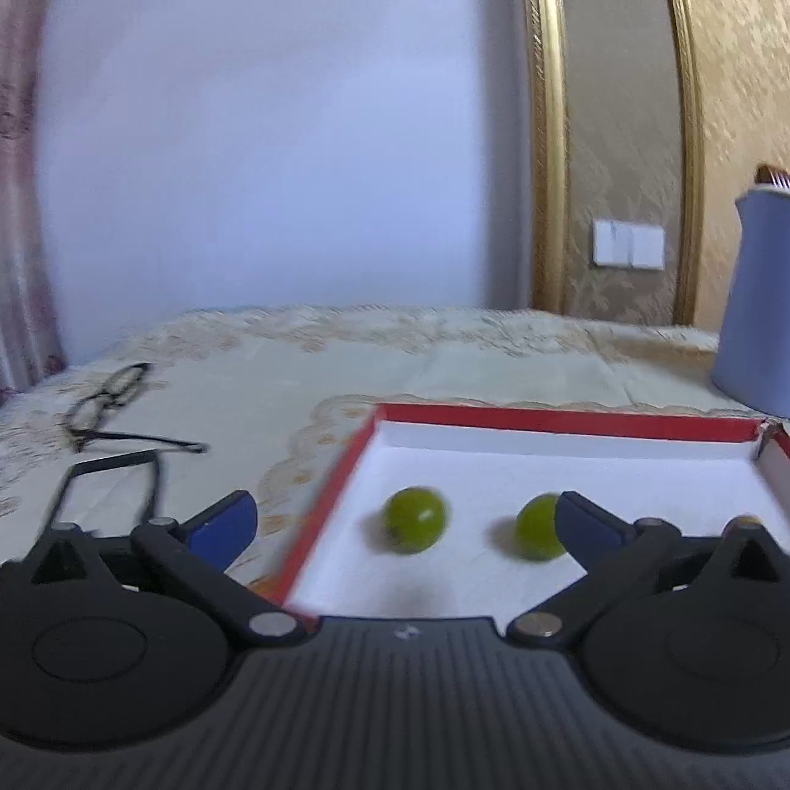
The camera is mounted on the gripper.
When handing tools across in bottom-to-top image order, which of the green fruit located at (x=414, y=514) or the blue kettle passes over last? Return JSON.
Answer: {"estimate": "the blue kettle"}
To touch the green fruit located at (x=414, y=514), would the camera have to travel farther than the blue kettle is from it? Return JSON.
Answer: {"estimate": "no"}
Which of the green fruit located at (x=414, y=514) or the blue kettle could a straight wire from the camera reach only using the longer length? Return JSON.
Answer: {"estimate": "the blue kettle"}
In Hebrew reading order, which of the green fruit located at (x=414, y=514) or the blue kettle would be read first? Return JSON.
Answer: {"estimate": "the blue kettle"}
In a top-to-bottom list of what's in the photo, would the green fruit located at (x=414, y=514) be placed after the blue kettle? Return JSON.
Answer: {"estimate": "yes"}
After turning this image a quarter turn counterclockwise, is the blue kettle below or above the green fruit located at (x=414, y=514)? Return JSON.
Answer: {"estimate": "above"}
